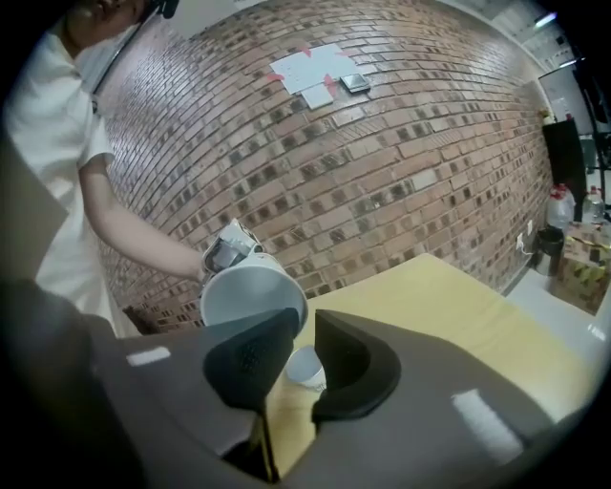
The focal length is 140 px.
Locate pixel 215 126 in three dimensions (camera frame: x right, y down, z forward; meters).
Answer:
(-0.365, -0.453, 0.439)

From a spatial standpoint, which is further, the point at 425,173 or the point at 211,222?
the point at 211,222

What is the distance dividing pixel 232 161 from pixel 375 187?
52.4 centimetres

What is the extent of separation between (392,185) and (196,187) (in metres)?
0.765

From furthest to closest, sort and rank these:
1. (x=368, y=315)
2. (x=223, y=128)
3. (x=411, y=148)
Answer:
(x=223, y=128) > (x=411, y=148) > (x=368, y=315)

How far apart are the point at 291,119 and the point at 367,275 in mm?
630

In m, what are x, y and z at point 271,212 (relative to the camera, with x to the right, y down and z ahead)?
(-0.120, -0.092, 0.500)

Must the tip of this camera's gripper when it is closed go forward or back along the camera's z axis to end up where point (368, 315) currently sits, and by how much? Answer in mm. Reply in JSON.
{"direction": "forward", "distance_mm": 242}

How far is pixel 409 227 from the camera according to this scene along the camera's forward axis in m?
0.463

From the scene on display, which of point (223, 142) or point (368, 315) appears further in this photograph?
point (223, 142)

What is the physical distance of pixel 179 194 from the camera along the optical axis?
0.518 metres

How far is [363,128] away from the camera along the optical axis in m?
0.402

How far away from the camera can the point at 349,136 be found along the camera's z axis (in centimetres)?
41.5

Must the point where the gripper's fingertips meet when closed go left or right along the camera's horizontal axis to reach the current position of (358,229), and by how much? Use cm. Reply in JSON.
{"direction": "right", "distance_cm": 19.1}

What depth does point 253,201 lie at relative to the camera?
1.630 ft

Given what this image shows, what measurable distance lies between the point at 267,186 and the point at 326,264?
34.8cm

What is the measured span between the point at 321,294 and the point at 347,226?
0.287m

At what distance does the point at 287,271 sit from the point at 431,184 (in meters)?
0.644

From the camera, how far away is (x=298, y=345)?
1.156 ft

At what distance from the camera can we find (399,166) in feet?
1.376

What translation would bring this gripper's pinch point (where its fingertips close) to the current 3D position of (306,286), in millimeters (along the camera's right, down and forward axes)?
(12, 134, 445)

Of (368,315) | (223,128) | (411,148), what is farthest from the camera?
(223,128)

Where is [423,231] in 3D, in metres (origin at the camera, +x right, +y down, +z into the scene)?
(0.447, -0.026, 0.459)

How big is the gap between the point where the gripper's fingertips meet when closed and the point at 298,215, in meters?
0.409

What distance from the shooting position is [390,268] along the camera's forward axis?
1.619 ft

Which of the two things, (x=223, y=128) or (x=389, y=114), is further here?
(x=223, y=128)

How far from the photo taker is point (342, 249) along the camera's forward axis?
50.5 centimetres
